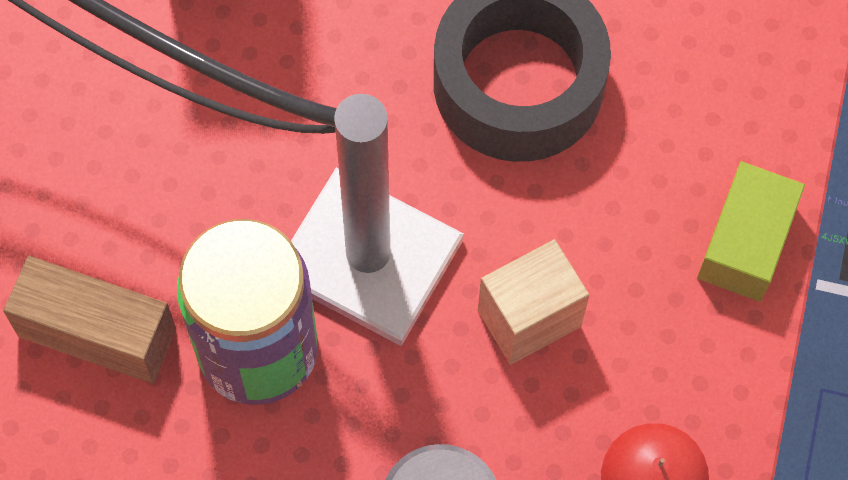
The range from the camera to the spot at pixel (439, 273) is 1.3 metres.
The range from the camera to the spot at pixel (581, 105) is 1.3 metres.
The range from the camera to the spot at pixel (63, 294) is 1.2 metres.
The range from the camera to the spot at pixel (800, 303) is 1.3 metres.
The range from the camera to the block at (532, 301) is 1.2 metres.
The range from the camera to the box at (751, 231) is 1.2 metres.
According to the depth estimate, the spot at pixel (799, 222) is 1.3 metres from the camera.
